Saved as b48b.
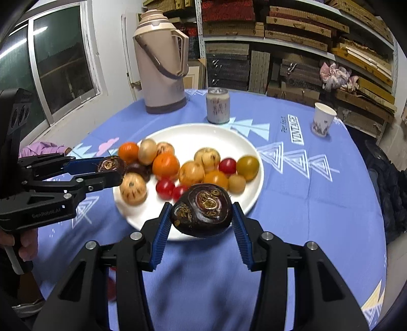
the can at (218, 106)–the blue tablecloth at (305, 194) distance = 11 inches
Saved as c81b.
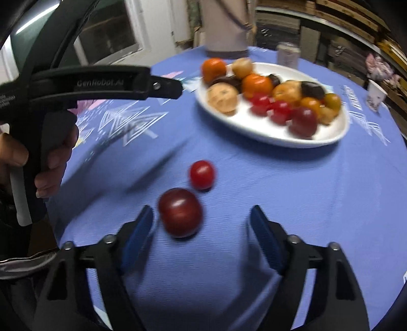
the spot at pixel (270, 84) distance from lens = 8 inches
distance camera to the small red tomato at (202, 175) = 6 inches
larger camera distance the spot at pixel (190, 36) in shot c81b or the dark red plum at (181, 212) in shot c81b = the spot at pixel (190, 36) in shot c81b
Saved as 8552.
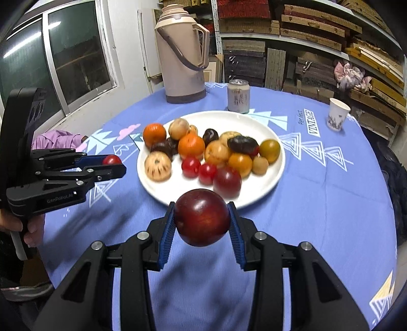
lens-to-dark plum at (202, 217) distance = 4 inches
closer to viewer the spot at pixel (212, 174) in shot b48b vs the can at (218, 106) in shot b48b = the spot at pixel (212, 174) in shot b48b
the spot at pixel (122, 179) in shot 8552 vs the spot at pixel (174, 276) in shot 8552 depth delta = 5 inches
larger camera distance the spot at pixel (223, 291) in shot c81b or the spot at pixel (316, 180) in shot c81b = the spot at pixel (316, 180) in shot c81b
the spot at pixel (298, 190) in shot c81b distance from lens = 5 inches
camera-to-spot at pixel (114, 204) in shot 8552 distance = 9 inches
